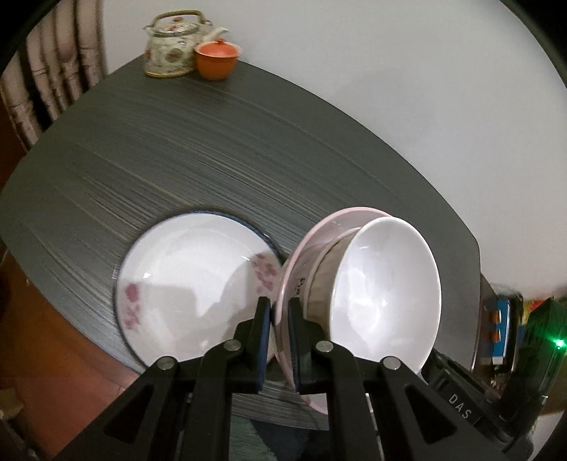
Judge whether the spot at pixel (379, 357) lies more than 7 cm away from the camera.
yes
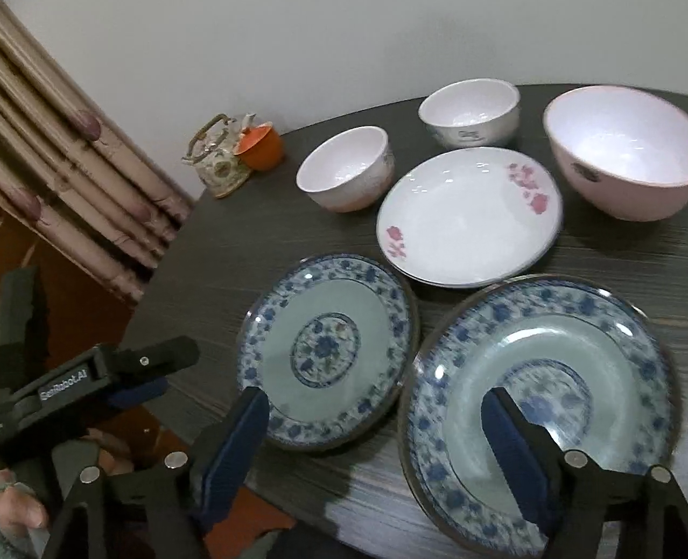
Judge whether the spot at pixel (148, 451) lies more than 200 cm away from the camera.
no
